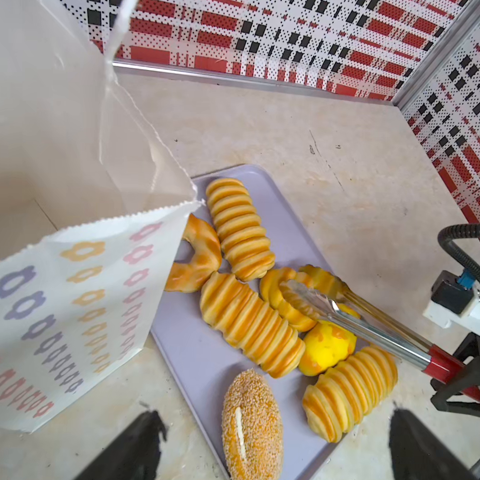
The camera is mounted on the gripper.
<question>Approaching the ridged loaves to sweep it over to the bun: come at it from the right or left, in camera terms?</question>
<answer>Left.</answer>
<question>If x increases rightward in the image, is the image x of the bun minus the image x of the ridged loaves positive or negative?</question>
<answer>Positive.</answer>
